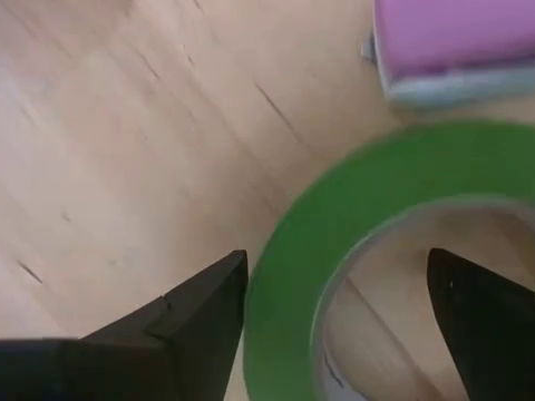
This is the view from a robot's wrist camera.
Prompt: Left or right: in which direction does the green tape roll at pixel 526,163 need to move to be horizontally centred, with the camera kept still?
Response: left

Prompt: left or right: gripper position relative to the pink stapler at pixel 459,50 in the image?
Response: left

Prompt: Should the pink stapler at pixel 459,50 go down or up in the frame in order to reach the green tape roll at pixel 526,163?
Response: down

